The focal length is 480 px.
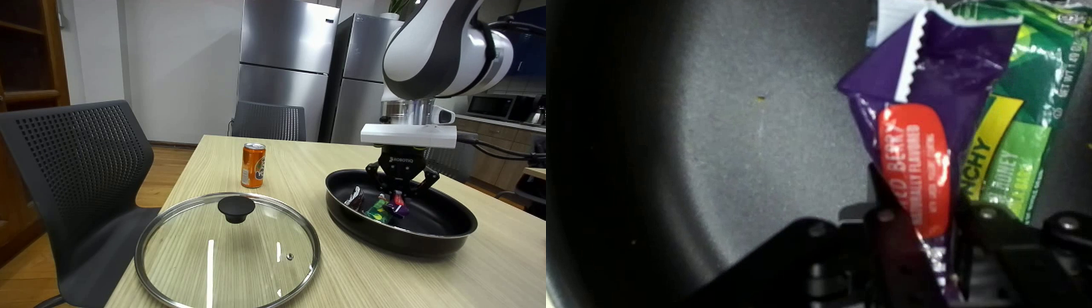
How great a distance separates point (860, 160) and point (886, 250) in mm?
93

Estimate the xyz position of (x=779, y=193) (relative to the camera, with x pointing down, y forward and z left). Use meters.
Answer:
(0.017, 0.205, 0.016)

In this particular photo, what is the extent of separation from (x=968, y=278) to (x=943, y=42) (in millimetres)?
64

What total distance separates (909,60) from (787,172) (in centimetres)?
8.4

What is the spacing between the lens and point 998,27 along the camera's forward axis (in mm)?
133

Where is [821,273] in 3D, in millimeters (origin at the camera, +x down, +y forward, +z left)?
(29, 118, -1)

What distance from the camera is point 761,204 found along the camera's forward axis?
0.683ft

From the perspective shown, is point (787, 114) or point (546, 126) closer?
point (546, 126)

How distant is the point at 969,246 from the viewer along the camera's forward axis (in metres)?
0.122

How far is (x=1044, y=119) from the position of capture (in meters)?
0.155

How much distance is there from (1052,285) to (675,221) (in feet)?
0.521

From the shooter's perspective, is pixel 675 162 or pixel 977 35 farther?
pixel 675 162

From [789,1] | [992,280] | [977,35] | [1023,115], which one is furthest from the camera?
[789,1]

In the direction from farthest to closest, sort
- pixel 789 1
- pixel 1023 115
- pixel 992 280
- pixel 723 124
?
pixel 723 124 > pixel 789 1 > pixel 1023 115 > pixel 992 280

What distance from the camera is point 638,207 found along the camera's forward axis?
0.199 meters

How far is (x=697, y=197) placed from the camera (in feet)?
0.688

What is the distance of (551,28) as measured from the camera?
136 millimetres

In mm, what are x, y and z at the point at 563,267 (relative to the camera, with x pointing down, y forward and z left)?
(38, 165, 87)

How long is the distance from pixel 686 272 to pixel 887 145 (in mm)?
118

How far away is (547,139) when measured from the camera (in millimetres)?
152

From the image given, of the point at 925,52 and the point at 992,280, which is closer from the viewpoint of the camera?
the point at 992,280

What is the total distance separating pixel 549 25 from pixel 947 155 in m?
0.118

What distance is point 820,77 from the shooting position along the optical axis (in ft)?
0.609
